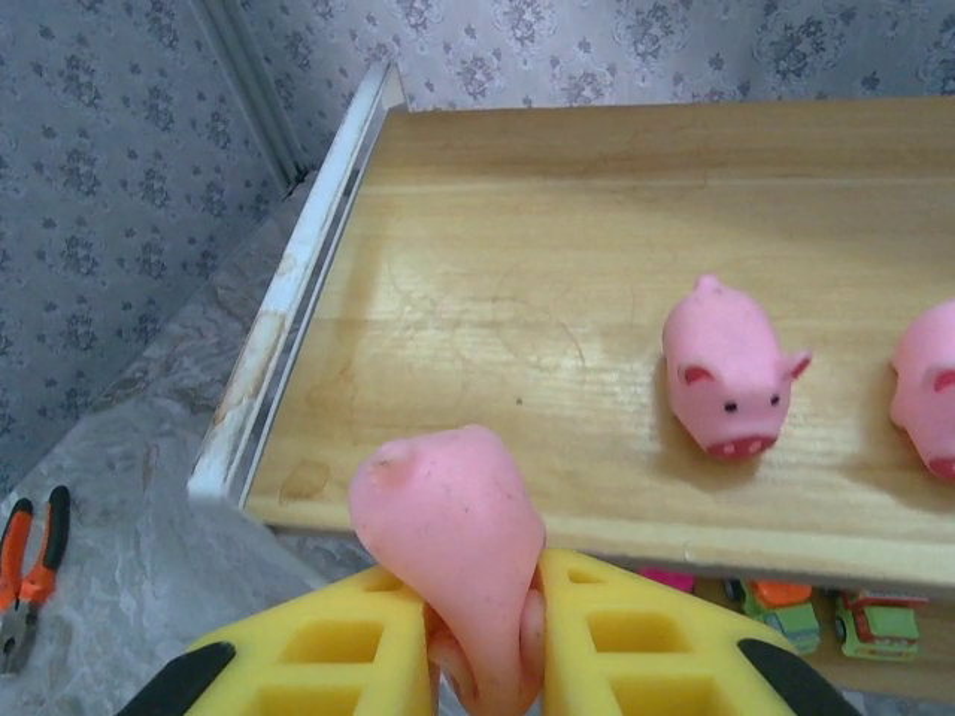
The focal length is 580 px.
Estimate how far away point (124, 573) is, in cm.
51.0
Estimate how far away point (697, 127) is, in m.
0.242
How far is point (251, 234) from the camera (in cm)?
75.1
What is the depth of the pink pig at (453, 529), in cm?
7.7
